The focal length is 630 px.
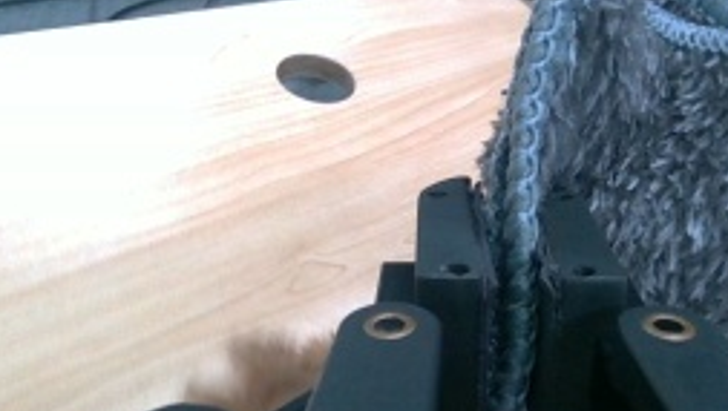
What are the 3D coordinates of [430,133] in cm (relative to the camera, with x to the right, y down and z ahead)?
(4.3, -4.5, 39.8)

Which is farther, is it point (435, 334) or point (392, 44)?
point (392, 44)

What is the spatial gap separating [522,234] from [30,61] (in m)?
0.35

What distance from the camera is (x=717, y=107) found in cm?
13.5

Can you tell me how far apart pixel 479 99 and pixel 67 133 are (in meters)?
0.25

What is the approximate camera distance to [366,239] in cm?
32.5

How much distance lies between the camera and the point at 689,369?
6.2 centimetres

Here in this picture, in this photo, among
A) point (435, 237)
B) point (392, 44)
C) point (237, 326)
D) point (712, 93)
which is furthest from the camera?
point (392, 44)

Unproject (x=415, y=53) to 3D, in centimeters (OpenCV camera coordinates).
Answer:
(3.9, -11.0, 46.0)

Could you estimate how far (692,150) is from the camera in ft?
0.45

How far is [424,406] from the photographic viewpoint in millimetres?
61

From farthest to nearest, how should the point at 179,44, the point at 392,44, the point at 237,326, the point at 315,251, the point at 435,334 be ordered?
the point at 392,44, the point at 179,44, the point at 315,251, the point at 237,326, the point at 435,334

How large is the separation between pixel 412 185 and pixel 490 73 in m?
0.15

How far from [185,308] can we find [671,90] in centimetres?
21.5

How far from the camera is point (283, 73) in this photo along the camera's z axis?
1.346 feet

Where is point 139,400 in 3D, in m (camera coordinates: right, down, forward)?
(-0.084, 0.075, 0.247)

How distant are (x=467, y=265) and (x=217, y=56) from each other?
35.1 cm

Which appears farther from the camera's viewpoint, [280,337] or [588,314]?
[280,337]

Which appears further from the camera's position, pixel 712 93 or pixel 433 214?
pixel 712 93

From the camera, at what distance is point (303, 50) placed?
43.0 cm

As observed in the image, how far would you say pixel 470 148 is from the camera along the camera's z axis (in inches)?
15.62

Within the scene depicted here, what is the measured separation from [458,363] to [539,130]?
0.04 metres

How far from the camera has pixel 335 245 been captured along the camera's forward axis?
0.32 meters
